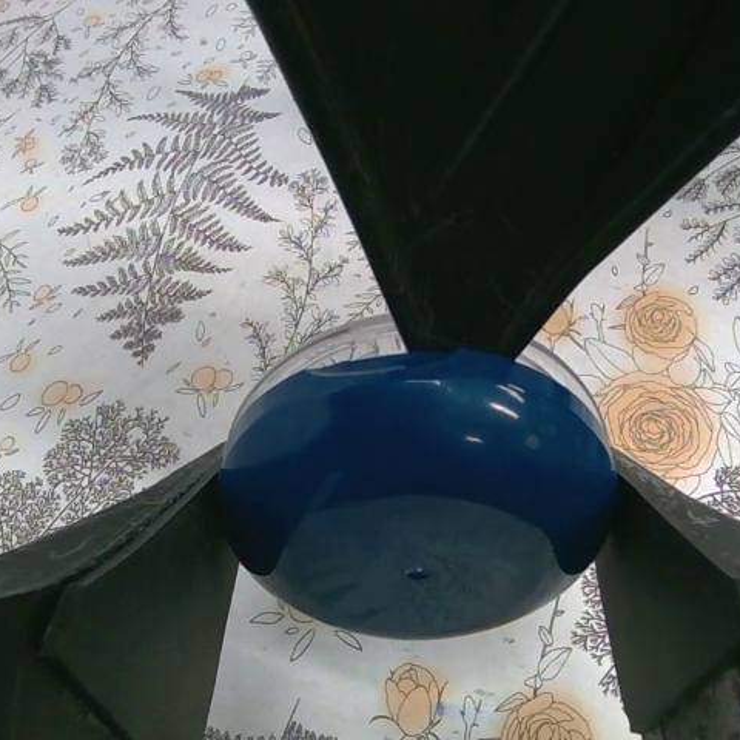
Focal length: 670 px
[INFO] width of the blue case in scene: 7 cm
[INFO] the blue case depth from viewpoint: 11 cm
